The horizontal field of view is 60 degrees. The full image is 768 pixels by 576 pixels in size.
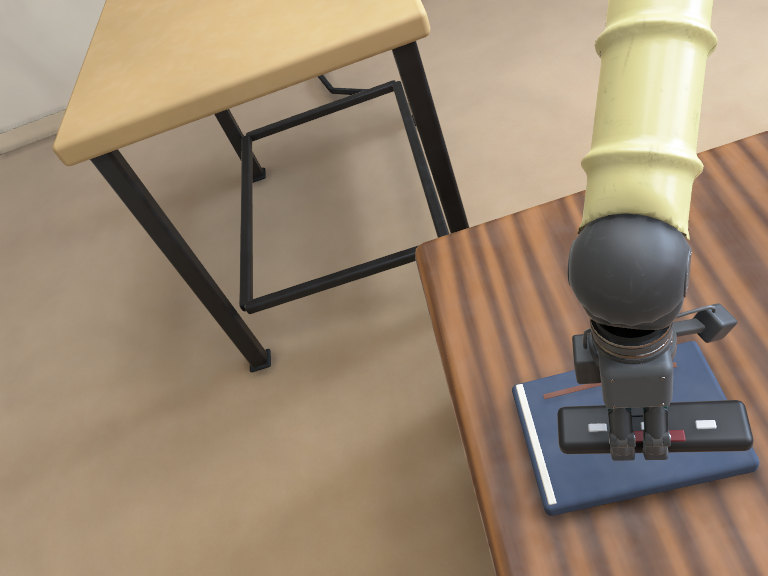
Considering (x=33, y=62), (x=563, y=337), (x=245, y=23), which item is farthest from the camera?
(x=33, y=62)

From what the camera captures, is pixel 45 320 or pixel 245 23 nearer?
pixel 245 23

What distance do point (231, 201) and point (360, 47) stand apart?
1.27 meters

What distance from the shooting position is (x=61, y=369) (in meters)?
1.98

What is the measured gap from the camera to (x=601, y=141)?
48.5 cm

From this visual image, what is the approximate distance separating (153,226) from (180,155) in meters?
1.32

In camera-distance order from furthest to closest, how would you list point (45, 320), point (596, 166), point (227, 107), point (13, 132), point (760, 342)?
point (13, 132) → point (45, 320) → point (227, 107) → point (760, 342) → point (596, 166)

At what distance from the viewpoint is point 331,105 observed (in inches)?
84.22

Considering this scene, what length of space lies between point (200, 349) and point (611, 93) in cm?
157.0

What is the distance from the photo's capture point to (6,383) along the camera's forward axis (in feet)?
6.62

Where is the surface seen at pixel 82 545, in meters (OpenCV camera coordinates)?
(-0.705, 0.602, 1.556)

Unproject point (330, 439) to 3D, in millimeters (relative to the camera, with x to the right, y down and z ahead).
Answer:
(-124, 351, 1542)

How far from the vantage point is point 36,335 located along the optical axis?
2.13 metres

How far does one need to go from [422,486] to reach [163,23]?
1.12 meters

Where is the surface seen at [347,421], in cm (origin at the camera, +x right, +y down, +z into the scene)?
(-8.6, 31.3, 156.1)

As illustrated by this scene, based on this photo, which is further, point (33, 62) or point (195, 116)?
point (33, 62)

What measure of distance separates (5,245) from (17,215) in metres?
0.18

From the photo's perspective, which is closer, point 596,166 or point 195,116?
point 596,166

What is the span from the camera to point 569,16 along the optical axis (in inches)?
95.02

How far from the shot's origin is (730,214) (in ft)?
3.50

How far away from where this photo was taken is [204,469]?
1593 millimetres

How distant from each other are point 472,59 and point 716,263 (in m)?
1.62

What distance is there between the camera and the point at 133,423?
1.76m
